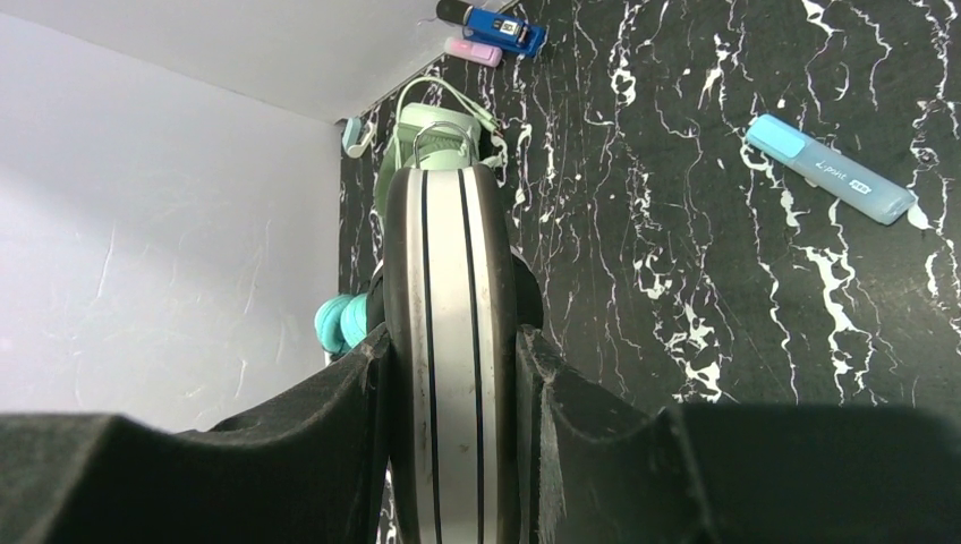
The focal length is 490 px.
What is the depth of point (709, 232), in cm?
40.5
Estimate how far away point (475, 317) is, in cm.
13.3
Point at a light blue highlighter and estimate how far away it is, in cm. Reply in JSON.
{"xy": [827, 170], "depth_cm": 33.8}
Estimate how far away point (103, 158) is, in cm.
67.5
